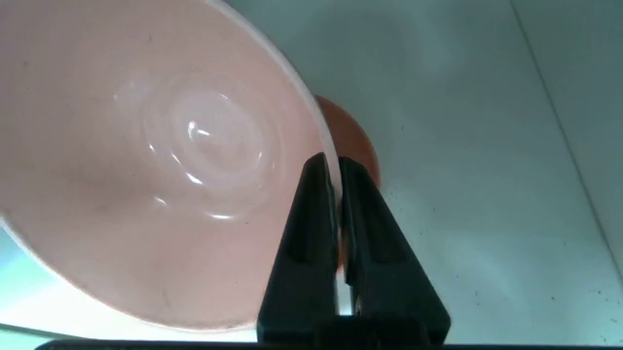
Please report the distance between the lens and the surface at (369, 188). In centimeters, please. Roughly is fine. 10
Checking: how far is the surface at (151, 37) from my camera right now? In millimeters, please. 135
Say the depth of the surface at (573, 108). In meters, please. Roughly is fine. 0.23
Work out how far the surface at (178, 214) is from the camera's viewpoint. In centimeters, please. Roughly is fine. 18
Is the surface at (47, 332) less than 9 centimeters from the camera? no
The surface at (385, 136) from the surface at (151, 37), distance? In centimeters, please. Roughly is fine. 20
